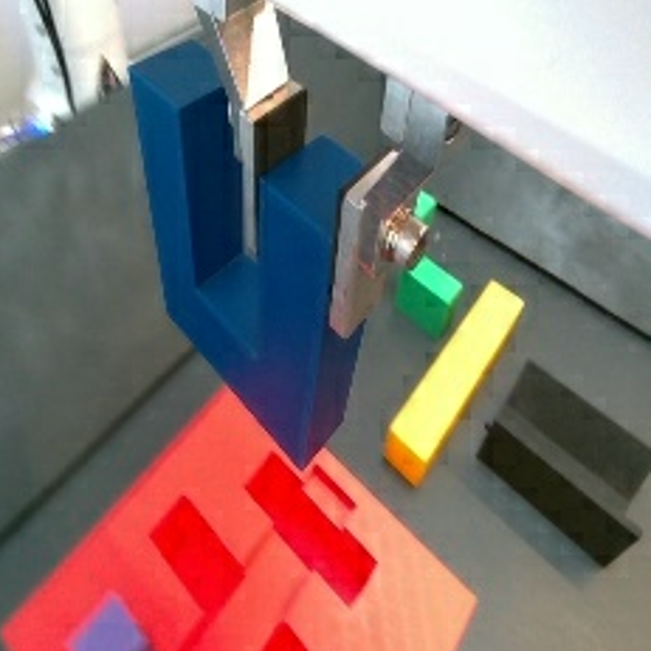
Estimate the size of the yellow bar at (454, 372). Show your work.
Physical size: about 20.3 cm
Endpoints: (397, 467), (505, 289)
Apparent size = sqrt((505 - 397)^2 + (467 - 289)^2) = 208 px
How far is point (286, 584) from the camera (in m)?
0.315
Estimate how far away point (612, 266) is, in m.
0.505
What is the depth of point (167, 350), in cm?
46.2
